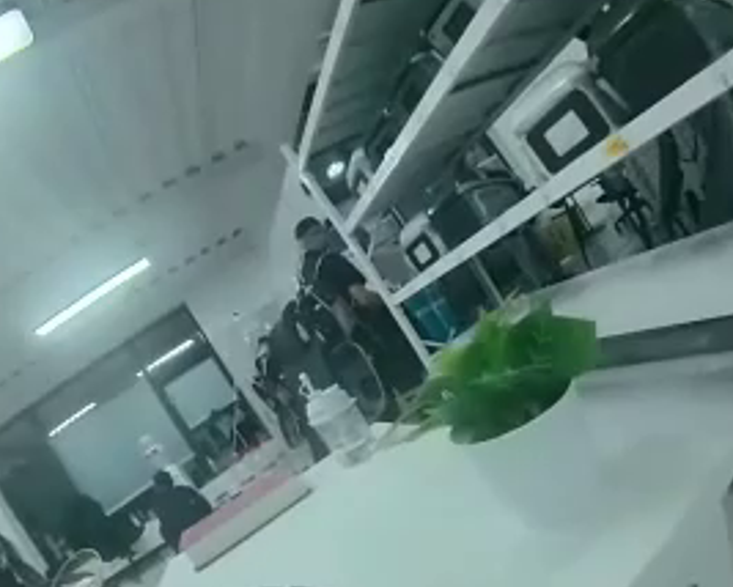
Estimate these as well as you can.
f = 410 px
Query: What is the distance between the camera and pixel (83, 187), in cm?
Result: Around 248.6 cm
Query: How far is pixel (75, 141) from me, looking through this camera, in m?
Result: Around 2.115 m
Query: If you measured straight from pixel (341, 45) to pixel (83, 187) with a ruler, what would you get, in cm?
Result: Around 213.8 cm
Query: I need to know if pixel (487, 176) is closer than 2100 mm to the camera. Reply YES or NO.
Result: YES
